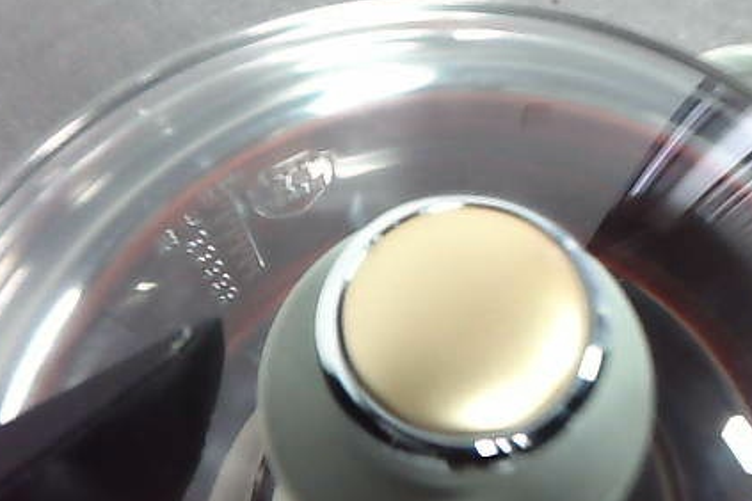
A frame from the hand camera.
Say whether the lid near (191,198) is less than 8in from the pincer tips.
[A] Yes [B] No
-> [A]
